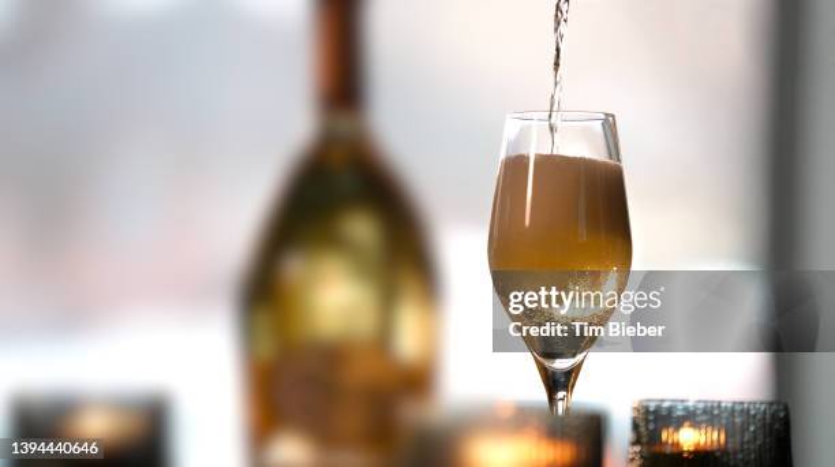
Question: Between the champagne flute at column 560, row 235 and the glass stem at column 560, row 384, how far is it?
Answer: Looks like 7.5 cm.

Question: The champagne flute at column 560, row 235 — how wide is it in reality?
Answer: My estimate is 5.9 cm.

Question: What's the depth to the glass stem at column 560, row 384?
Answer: Its depth is about 82.8 cm.

